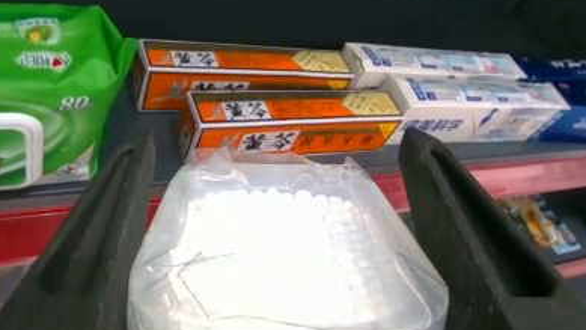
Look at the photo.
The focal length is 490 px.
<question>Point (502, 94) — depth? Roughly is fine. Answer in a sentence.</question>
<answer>Point (502, 94) lies at roughly 496 mm from the camera.</answer>
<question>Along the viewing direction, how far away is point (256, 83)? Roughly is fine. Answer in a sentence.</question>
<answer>The depth at point (256, 83) is 400 mm.</answer>
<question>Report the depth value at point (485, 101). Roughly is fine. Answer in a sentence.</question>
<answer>From where the picture was taken, point (485, 101) is about 476 mm away.</answer>
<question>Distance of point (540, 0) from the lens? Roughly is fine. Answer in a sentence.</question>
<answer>Point (540, 0) appears at a camera distance of 821 mm.</answer>
